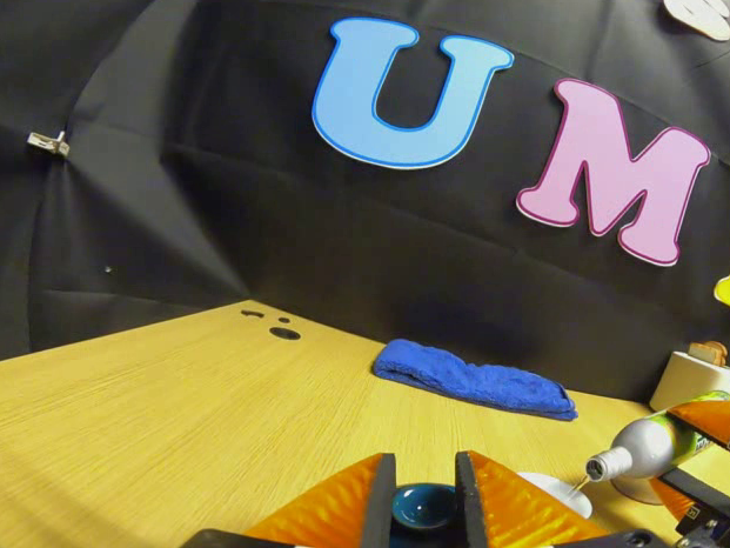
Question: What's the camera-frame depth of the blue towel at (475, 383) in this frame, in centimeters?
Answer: roughly 59 cm

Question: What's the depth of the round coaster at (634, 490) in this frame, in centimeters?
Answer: roughly 27 cm

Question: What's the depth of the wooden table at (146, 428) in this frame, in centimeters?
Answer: roughly 25 cm

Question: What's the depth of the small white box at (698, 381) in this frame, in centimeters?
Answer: roughly 52 cm

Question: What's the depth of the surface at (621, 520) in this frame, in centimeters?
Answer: roughly 22 cm

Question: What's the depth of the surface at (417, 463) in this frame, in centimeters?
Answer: roughly 32 cm

